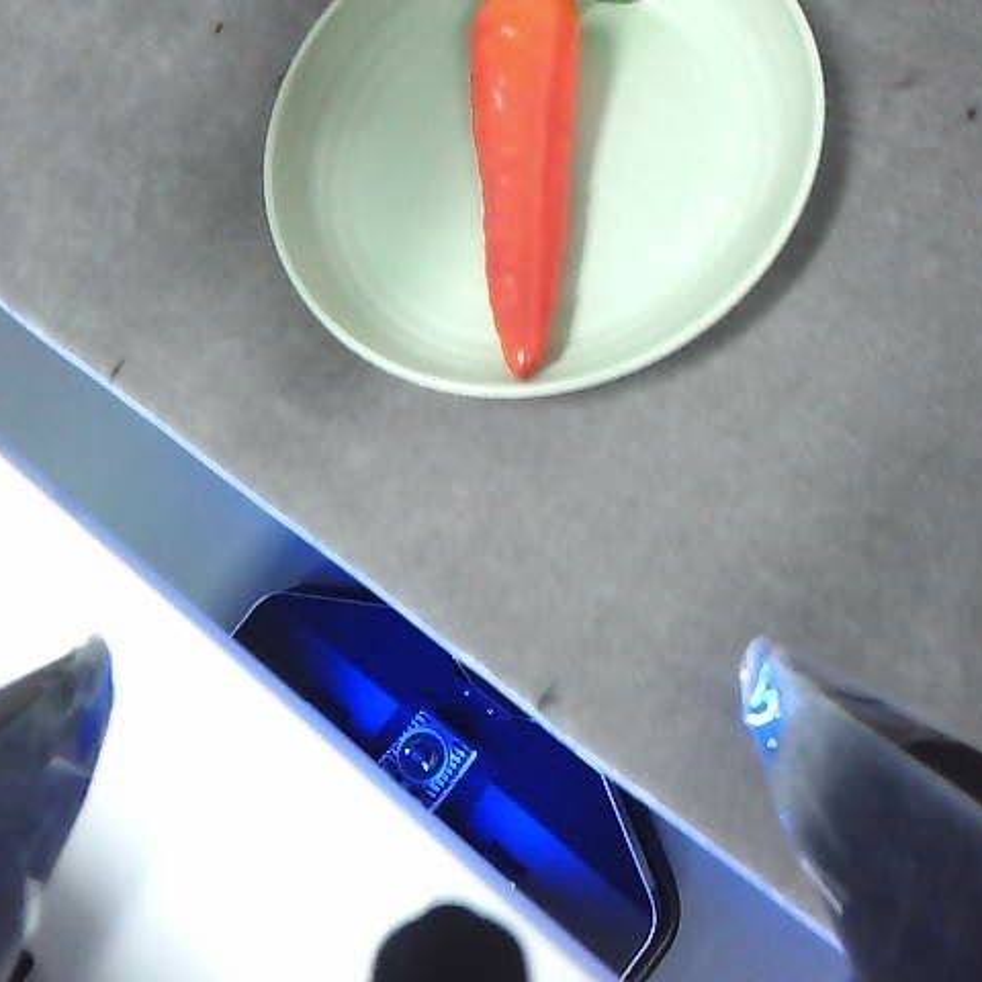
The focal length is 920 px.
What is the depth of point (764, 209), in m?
0.31
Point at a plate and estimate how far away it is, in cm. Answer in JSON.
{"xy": [698, 138], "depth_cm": 33.6}
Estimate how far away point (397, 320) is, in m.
0.34
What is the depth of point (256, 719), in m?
0.33
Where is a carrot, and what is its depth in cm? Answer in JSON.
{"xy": [522, 39], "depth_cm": 33.0}
